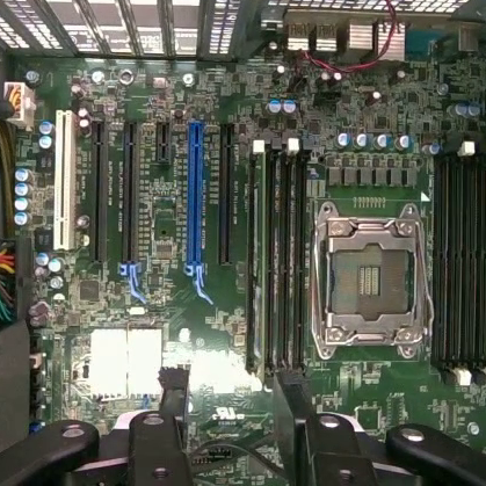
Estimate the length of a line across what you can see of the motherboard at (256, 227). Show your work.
Actual size ≈ 24.5 cm
Edge pixels: (256, 60), (256, 434)
Size in the image = 434 - 60 = 374 px
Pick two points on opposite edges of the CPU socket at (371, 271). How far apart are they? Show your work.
Actual size ≈ 8.3 cm
Edge pixels: (371, 218), (371, 345)
Size in the image = 345 - 218 = 127 px
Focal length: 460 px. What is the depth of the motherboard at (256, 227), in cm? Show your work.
Depth = focal length × actual size / size in the image = 460 × 24.5 / 374 = 30.1 cm
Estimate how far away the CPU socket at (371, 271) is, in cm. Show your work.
Depth = focal length × actual size / size in the image = 460 × 8.3 / 127 = 30.1 cm
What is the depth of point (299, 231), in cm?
29.9
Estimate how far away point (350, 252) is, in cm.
29.9
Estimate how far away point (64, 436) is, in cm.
9.1
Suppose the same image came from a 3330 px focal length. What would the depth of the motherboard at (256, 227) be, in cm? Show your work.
Depth = focal length × actual size / size in the image = 3330 × 24.5 / 374 = 218.1 cm
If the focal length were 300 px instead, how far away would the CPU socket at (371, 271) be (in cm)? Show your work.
Depth = focal length × actual size / size in the image = 300 × 8.3 / 127 = 19.6 cm
